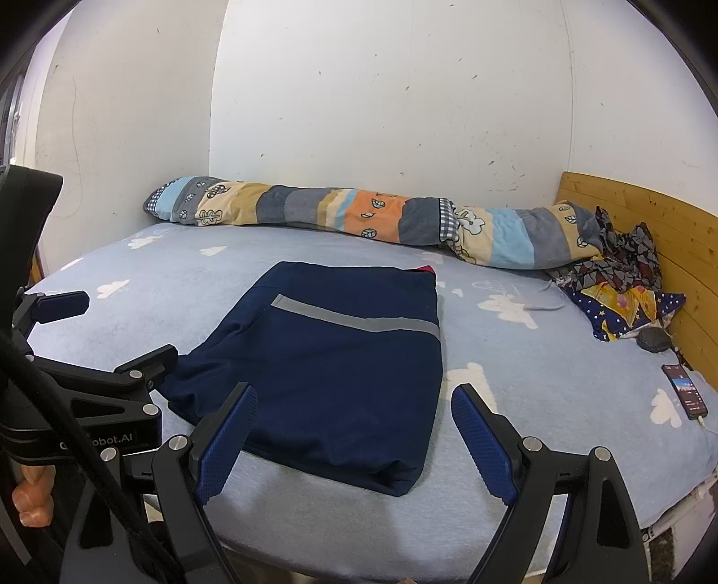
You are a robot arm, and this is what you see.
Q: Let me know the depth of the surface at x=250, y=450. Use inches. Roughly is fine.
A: about 8 in
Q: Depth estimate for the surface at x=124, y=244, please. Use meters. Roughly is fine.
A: about 0.72 m
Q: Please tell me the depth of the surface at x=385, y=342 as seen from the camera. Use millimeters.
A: about 296 mm
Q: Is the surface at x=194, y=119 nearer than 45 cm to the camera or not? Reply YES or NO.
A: NO
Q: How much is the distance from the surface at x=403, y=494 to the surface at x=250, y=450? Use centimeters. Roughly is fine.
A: about 13 cm
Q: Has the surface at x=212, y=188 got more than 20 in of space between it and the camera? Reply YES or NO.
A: YES
